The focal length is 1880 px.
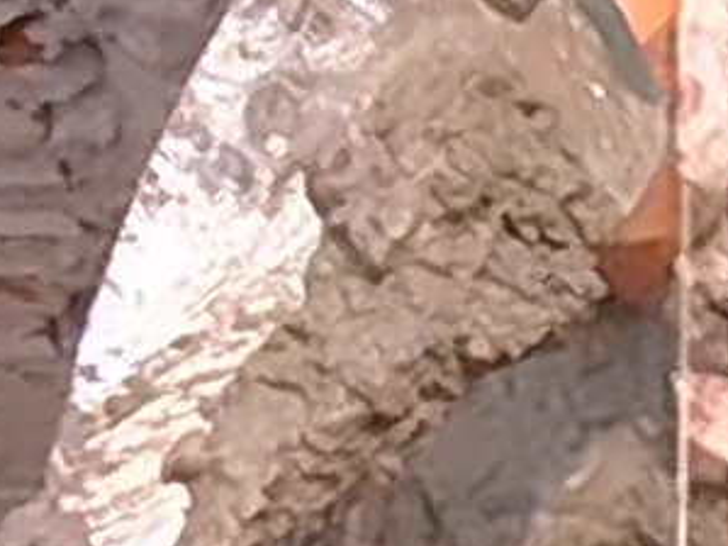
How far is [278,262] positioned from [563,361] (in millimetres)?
193

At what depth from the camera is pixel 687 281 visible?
698 millimetres

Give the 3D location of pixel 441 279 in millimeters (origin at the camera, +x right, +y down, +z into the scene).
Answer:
(16, 1, 377)

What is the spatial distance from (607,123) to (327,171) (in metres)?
0.066

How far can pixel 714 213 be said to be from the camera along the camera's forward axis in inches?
27.73

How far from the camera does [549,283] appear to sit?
384 millimetres

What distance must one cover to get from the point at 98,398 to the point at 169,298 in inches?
0.99

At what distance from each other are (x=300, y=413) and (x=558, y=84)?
9.7cm

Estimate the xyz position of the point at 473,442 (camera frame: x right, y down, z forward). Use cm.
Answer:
(3.2, 5.0, 55.8)

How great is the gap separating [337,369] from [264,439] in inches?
0.77

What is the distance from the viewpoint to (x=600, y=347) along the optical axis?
22.16 inches

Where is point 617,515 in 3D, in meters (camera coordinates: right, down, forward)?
(0.073, 0.070, 0.547)

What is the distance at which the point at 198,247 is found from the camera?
38.5 centimetres

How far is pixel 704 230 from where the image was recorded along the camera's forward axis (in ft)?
2.315

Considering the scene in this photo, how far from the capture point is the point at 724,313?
690 millimetres

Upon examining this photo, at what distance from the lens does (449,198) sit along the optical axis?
1.245 ft

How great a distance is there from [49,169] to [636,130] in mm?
711

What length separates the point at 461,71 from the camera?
1.322ft
